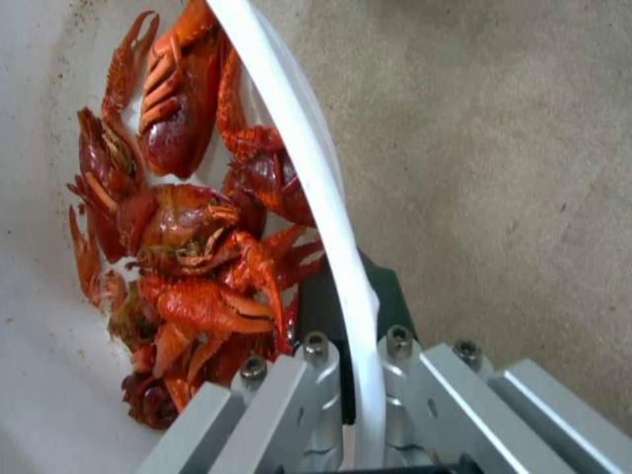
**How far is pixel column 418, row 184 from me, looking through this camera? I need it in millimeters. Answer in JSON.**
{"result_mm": 724}

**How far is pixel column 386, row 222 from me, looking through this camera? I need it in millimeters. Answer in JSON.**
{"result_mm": 768}

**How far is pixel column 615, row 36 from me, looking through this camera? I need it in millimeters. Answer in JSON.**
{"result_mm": 542}

